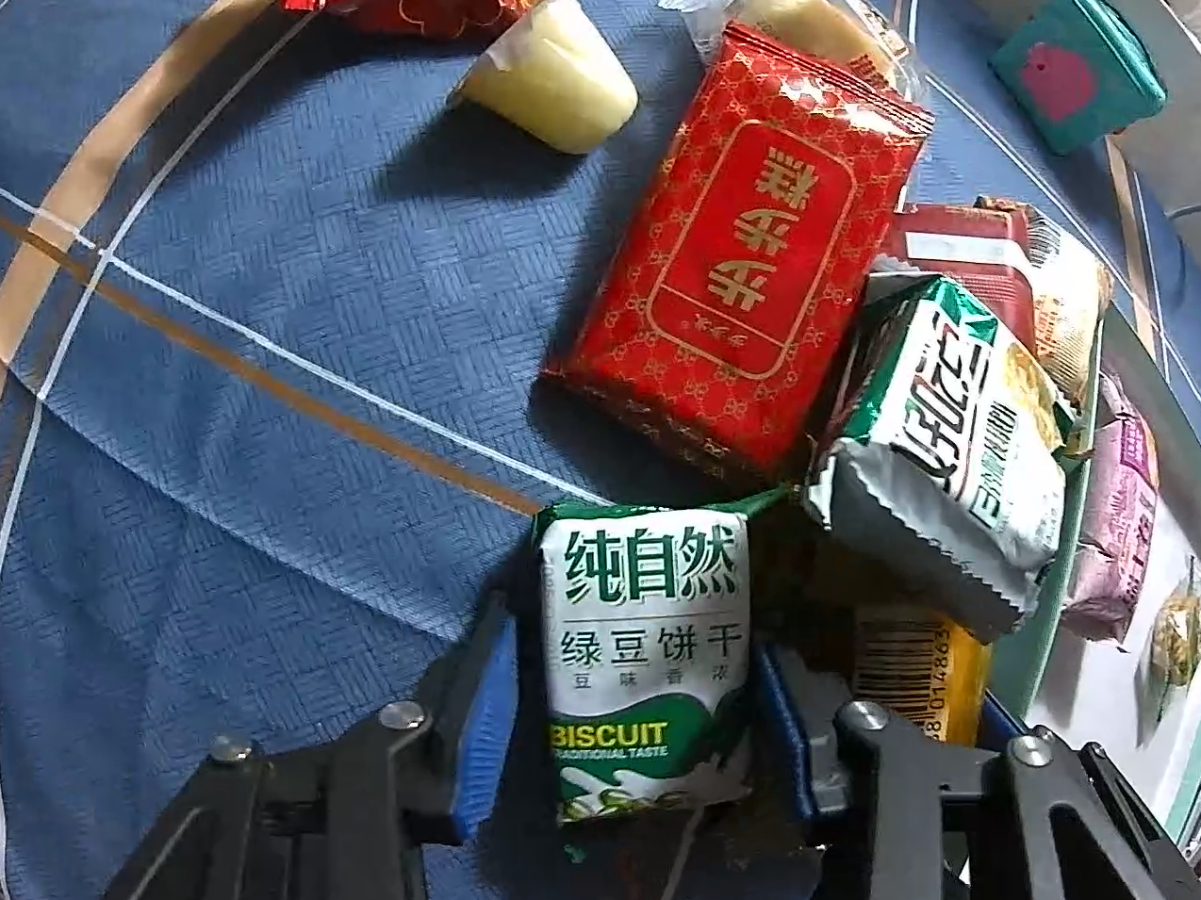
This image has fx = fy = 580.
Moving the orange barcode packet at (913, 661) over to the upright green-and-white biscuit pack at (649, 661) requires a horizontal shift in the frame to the left.
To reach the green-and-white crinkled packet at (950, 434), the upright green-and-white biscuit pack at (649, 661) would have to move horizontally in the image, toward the right.
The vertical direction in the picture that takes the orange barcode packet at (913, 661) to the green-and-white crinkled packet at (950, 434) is up.
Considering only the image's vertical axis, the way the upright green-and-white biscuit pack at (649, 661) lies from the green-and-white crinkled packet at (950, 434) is down.
